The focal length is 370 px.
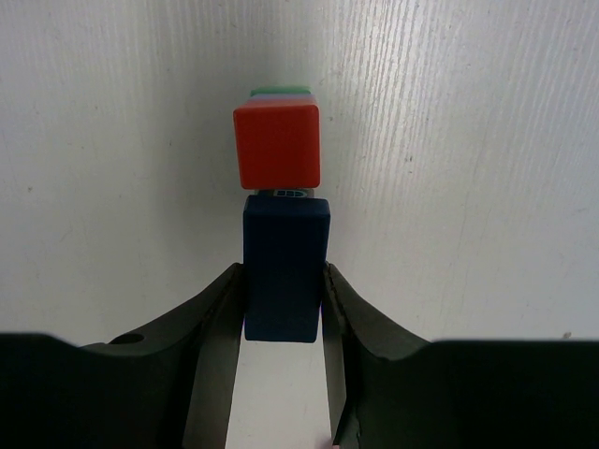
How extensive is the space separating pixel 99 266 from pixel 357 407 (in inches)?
9.78

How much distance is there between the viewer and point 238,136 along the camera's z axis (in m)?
0.129

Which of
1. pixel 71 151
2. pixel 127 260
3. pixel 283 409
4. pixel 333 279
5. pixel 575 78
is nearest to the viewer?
pixel 333 279

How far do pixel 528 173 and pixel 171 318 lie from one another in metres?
0.224

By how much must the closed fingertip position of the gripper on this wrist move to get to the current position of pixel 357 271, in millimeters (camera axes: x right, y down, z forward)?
(46, 12, 104)

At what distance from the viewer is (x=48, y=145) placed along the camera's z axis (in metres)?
0.223

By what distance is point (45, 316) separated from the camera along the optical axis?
0.914 ft

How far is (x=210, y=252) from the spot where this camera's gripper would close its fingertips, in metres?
0.115

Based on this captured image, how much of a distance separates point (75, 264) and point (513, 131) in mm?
299

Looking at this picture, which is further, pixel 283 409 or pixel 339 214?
pixel 283 409

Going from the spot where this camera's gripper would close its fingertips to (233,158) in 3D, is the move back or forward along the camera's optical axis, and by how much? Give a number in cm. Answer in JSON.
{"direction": "forward", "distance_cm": 7.4}

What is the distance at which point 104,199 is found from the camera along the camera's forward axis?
0.237 m

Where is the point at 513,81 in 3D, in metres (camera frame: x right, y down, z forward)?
(0.118, -0.082, 0.200)

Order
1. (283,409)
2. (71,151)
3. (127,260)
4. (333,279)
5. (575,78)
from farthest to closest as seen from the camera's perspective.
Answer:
1. (283,409)
2. (127,260)
3. (71,151)
4. (575,78)
5. (333,279)

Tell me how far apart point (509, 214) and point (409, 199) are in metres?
0.066

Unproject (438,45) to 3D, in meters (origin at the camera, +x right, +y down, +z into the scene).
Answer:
(0.074, -0.099, 0.194)

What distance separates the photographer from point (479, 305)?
262 millimetres

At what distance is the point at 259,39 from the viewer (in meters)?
0.196

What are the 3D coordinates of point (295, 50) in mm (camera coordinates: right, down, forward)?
(-2, -97, 198)

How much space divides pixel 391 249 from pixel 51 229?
0.231m

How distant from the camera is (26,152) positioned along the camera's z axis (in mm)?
225

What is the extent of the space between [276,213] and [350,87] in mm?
110

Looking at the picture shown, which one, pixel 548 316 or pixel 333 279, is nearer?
pixel 333 279

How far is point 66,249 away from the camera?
0.253 meters

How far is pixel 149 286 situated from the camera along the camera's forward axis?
0.867 ft

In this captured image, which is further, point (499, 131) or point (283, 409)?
point (283, 409)

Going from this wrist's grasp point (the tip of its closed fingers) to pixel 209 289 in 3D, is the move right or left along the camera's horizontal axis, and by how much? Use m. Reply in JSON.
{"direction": "left", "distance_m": 0.020}
